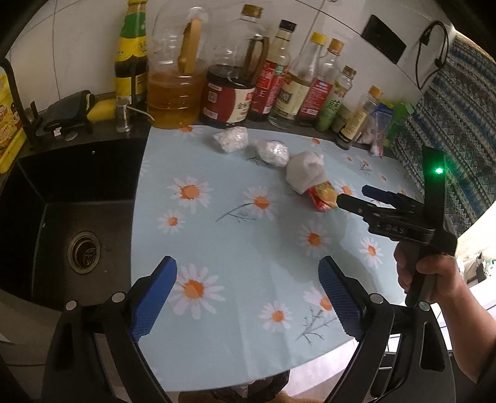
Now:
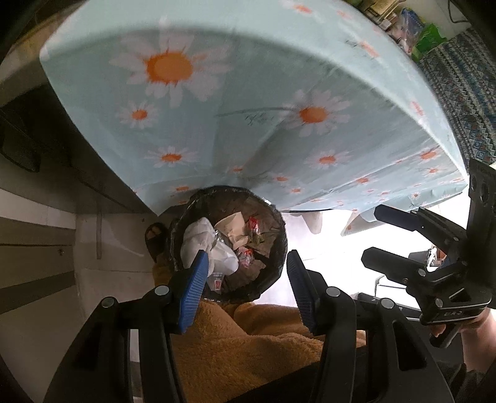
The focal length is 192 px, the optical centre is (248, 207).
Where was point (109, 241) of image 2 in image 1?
hidden
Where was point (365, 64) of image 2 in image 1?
[313, 345]
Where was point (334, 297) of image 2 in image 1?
on the gripper
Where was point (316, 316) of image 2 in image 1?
on the gripper
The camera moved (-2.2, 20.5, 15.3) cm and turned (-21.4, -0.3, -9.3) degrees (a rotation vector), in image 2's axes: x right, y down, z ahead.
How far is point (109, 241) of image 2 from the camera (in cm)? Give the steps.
In image 1: hidden, so can't triangulate
Estimated depth ≈ 71.2 cm
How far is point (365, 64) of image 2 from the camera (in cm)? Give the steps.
In image 1: (313, 345)
Lens distortion: too large to triangulate
Estimated depth ≈ 8.6 cm
